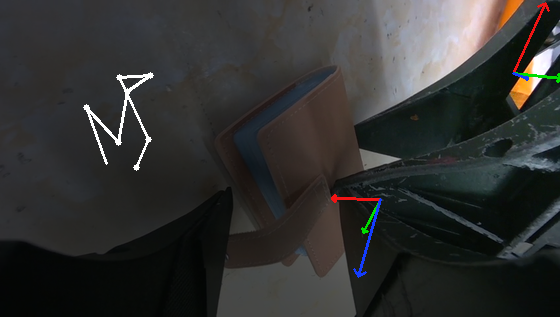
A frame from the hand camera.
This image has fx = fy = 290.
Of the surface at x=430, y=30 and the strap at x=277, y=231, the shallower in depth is the strap at x=277, y=231.
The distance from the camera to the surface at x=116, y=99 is 0.113 m.
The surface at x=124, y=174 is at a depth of 0.122 m.
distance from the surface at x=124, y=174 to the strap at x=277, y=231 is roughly 0.071 m
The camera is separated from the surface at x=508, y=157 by 0.102 m.
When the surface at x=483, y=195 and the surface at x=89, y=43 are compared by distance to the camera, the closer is the surface at x=89, y=43.
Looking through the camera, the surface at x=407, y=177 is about 0.134 m away.
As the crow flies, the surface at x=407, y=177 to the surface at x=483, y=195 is 0.033 m.
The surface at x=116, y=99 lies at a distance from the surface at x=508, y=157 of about 0.150 m.
